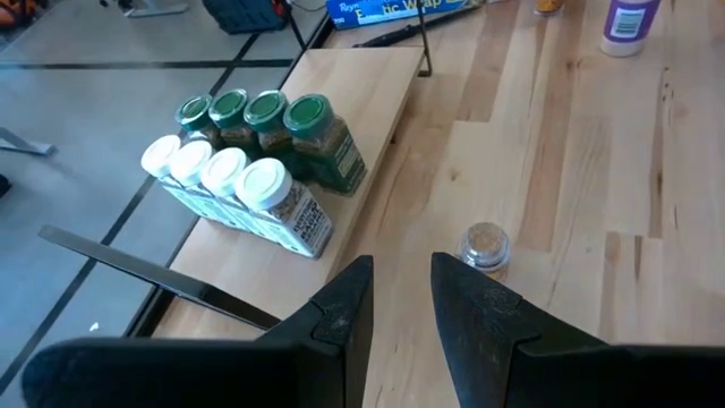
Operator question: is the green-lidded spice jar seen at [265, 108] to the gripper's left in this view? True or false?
true
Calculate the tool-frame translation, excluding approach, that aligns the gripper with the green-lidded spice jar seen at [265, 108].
10.4 centimetres to the left and 2.5 centimetres up
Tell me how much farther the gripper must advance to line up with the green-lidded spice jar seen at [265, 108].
25.8 centimetres
